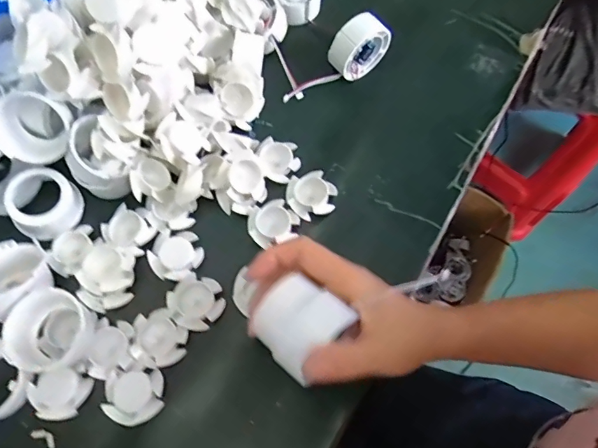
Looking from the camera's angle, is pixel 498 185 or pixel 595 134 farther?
pixel 498 185

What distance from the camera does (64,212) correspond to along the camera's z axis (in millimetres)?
344

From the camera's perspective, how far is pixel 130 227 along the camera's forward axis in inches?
14.13

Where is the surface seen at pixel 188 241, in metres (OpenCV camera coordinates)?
(-0.088, 0.014, 0.354)

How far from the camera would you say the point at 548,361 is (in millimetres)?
354

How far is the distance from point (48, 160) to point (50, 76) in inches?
2.53

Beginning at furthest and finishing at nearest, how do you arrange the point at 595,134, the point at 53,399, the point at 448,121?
the point at 595,134
the point at 448,121
the point at 53,399

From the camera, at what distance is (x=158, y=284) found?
0.351 m

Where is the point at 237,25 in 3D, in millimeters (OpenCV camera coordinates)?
(-54, -174, 391)

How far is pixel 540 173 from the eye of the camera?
1.068 metres

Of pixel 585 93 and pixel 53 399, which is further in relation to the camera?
pixel 585 93

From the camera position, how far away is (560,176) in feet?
3.443

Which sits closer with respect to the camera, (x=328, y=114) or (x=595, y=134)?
(x=328, y=114)

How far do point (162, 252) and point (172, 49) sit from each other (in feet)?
0.515

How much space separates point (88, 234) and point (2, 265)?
0.207 ft

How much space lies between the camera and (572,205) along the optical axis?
127.8 cm

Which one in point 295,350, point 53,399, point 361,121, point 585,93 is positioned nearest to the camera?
point 295,350

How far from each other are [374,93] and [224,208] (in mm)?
221

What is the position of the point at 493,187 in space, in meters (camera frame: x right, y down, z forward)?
(0.475, -0.090, 1.131)

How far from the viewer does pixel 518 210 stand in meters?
1.130

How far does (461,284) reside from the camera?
3.165ft

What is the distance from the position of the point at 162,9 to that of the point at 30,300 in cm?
22.8

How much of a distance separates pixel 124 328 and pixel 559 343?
322 millimetres
